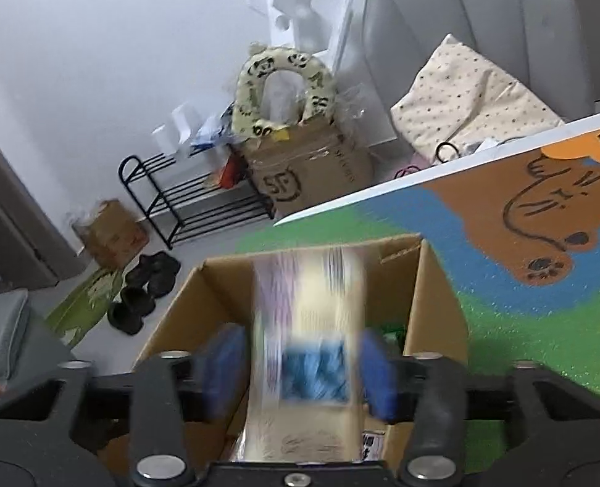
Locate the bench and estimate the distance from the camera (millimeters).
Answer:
(593, 249), 292 millimeters

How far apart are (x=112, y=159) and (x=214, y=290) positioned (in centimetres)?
227.3

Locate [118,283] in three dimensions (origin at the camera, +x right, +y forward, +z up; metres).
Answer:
(-0.964, 2.320, -0.220)

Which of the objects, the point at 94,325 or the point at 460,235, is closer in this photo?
the point at 460,235

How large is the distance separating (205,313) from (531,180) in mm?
307

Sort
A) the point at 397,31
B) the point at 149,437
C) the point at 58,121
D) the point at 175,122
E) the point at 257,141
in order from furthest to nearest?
the point at 58,121 → the point at 175,122 → the point at 257,141 → the point at 397,31 → the point at 149,437

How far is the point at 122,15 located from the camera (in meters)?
1.805

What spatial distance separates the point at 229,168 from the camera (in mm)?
2031

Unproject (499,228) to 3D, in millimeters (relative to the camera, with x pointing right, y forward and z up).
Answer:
(166, 360, 12)

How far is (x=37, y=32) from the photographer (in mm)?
1901

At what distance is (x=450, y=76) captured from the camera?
873 mm

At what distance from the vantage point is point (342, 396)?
4.95 inches

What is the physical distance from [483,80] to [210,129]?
132.9 cm

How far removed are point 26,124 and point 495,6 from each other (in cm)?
246.0

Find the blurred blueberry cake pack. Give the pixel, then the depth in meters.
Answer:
(313,347), 0.134 meters

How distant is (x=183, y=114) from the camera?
1.999 meters

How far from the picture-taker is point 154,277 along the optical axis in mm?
2032

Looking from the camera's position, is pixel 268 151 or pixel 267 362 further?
pixel 268 151

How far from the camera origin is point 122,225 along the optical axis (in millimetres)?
2426
